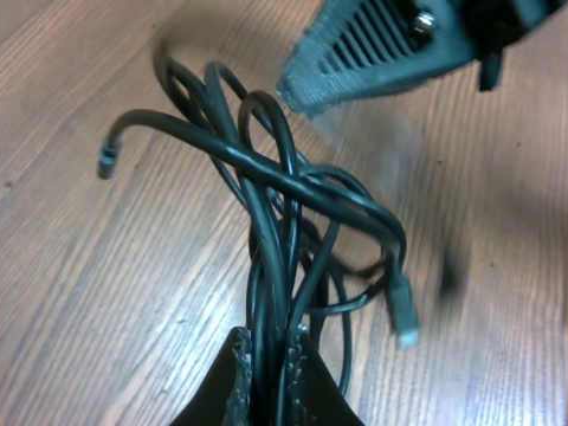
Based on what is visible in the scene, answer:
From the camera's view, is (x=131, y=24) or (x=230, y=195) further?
(x=131, y=24)

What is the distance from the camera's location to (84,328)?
13.37 inches

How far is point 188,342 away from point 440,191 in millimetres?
307

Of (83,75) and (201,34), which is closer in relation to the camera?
(83,75)

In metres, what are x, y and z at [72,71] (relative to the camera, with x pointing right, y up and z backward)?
(-0.267, 0.179, -0.478)

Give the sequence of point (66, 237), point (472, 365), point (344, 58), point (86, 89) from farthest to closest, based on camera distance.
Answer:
1. point (86, 89)
2. point (66, 237)
3. point (472, 365)
4. point (344, 58)

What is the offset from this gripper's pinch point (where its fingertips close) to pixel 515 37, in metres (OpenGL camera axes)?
(0.093, 0.102, -0.055)

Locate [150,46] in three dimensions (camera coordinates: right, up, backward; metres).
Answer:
(-0.177, 0.221, -0.505)

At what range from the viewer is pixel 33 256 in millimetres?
367

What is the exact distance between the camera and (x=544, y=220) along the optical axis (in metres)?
0.420

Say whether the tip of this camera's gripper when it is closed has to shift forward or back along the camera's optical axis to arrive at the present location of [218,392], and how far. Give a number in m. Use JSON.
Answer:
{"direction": "back", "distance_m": 0.032}

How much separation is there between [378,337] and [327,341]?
0.155ft

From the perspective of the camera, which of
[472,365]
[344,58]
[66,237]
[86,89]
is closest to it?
[344,58]

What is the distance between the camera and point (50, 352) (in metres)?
0.329

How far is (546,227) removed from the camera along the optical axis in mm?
416

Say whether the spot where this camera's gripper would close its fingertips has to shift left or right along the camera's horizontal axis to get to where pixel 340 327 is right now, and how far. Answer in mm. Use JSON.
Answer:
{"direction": "right", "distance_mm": 54}

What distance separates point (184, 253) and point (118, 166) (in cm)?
13.0

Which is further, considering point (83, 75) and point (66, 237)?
point (83, 75)

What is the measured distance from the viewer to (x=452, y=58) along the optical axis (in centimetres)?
16.0

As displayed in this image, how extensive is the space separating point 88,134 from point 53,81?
101 mm

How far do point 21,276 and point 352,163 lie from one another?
1.164 feet

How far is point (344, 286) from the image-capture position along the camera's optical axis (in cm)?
37.3

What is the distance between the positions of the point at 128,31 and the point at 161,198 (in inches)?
10.61

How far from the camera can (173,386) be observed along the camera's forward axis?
1.061 ft

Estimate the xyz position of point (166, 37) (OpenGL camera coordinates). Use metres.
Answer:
(-0.159, 0.237, -0.515)

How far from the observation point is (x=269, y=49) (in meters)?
0.515

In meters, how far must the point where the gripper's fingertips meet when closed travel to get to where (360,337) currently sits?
0.279
